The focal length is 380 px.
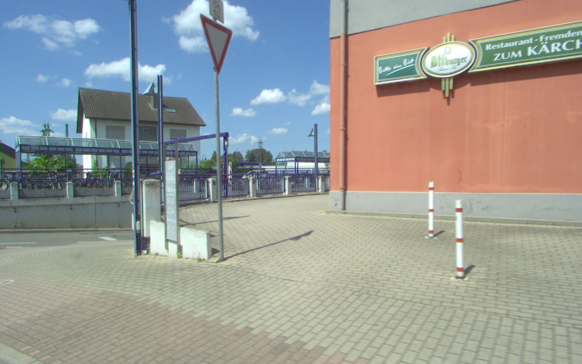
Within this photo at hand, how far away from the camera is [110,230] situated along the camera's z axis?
2128 cm

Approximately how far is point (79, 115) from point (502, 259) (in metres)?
50.4

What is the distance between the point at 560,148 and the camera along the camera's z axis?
23.6 feet

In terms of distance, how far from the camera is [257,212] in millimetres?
10875

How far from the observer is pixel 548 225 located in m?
7.06

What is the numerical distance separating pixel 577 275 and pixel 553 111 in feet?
12.0

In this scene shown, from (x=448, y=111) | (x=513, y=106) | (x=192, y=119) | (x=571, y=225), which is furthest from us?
(x=192, y=119)

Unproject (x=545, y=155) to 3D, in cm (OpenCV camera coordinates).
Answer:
(465, -46, 731)

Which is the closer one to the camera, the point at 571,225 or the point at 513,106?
the point at 571,225

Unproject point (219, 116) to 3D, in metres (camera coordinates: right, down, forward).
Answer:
(-1.09, -0.94, 5.78)

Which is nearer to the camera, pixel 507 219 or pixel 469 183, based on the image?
pixel 507 219

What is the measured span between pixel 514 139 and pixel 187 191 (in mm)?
10290

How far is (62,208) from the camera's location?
20.1 metres

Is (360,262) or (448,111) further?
(448,111)

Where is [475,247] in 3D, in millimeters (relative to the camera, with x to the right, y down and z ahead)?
(2804, 967, 5964)

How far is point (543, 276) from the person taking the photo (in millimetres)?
4705

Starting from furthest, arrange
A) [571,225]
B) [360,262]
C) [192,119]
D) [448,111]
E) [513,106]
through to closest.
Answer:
1. [192,119]
2. [448,111]
3. [513,106]
4. [571,225]
5. [360,262]

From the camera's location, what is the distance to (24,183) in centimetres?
1900

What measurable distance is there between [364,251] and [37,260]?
724 cm

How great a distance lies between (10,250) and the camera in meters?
10.7

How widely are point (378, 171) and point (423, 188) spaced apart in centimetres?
103

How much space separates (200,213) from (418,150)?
607cm

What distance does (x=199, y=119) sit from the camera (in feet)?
146
